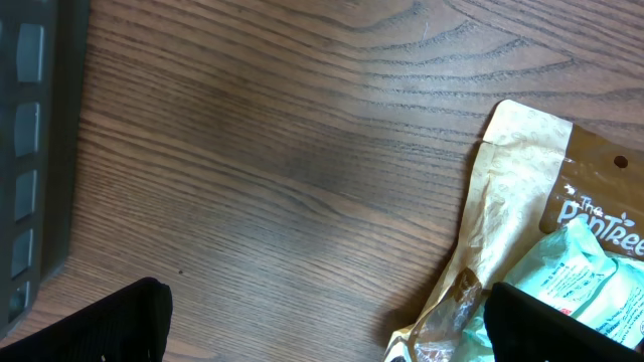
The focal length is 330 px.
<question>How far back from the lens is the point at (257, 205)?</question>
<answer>Roughly 22.1 cm from the viewpoint.</answer>
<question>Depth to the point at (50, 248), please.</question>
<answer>I'd estimate 21.7 cm.</answer>
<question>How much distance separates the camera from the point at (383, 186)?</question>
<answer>That's 21.2 cm.</answer>
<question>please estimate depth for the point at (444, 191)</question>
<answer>Somewhere near 21.1 cm.</answer>
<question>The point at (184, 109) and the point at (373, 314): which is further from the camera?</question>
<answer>The point at (373, 314) is the more distant one.</answer>
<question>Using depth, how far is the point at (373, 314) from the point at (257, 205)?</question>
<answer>About 11.8 cm apart.</answer>
